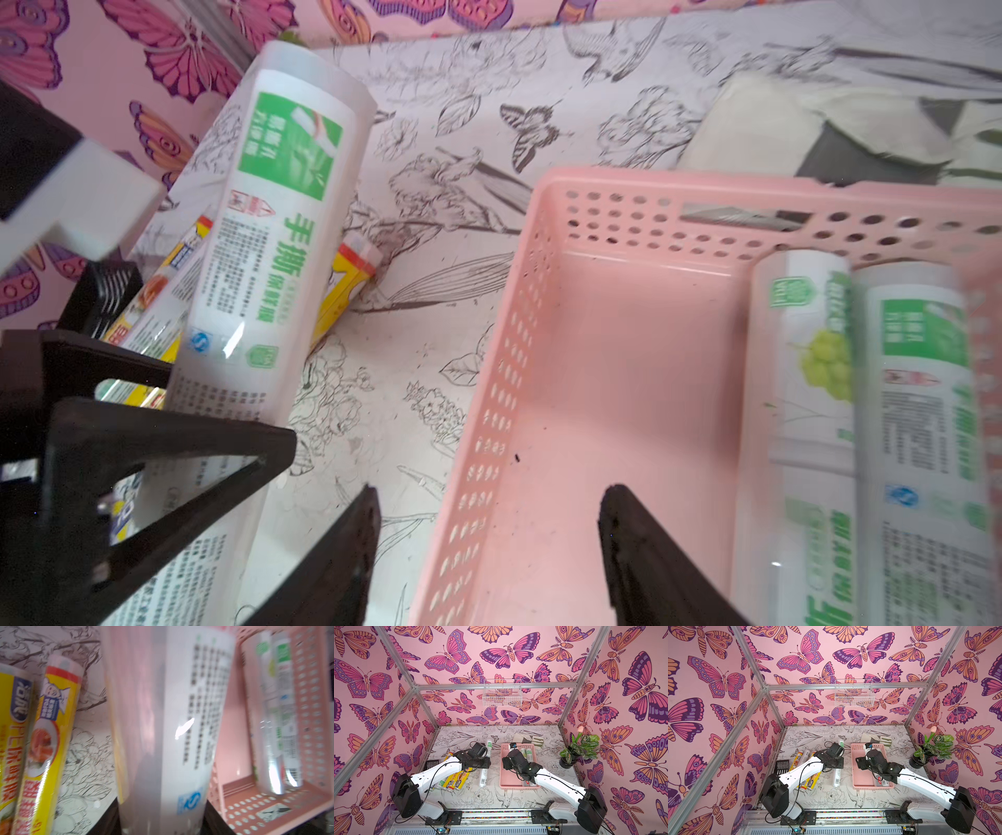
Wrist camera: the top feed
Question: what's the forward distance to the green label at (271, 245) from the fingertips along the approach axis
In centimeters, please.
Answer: about 6.7 centimeters

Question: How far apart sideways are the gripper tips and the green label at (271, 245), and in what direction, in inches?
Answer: 3.4 inches to the left

